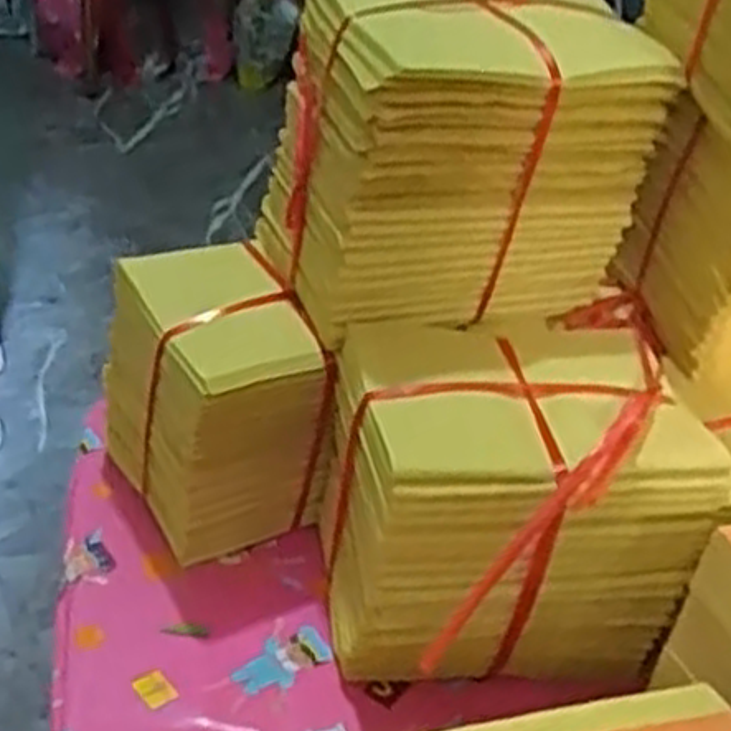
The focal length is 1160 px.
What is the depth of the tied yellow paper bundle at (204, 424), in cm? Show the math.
Edge pixels: (215, 244), (213, 560)
Actual span ≈ 18.6 cm
Span in pixels = √((215 − 213)² + (560 − 244)²) = 316 px
Depth = focal length × actual span / span in pixels = 1160 × 18.6 / 316 = 68.3 cm
